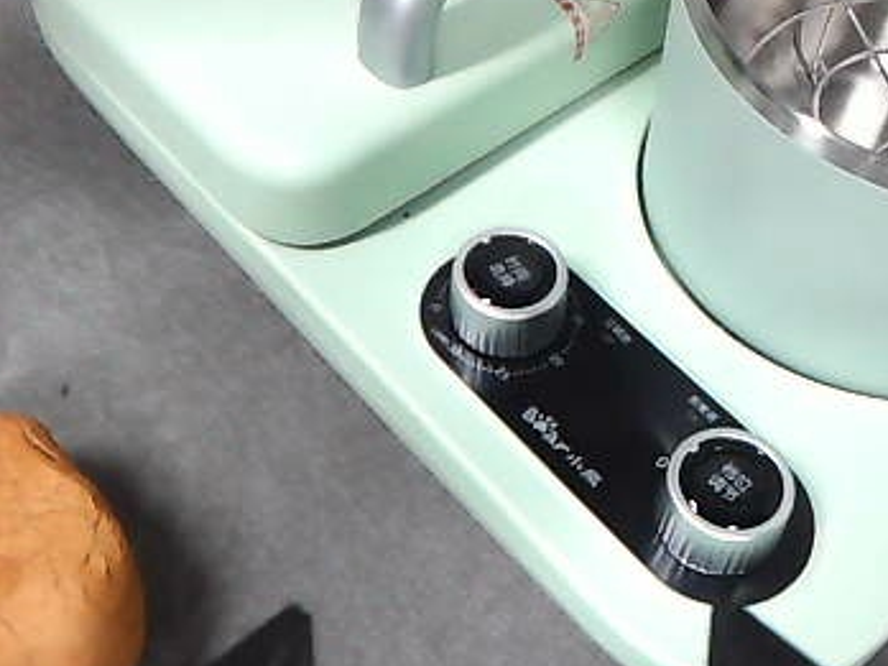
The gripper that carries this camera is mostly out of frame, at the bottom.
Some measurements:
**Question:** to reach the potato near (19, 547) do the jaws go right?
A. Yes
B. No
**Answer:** B

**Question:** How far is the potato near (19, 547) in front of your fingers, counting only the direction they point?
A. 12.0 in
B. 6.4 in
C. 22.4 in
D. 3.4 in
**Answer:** B

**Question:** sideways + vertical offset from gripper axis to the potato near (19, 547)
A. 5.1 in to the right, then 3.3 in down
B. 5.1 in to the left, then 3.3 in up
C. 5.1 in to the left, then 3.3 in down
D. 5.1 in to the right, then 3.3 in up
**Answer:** C

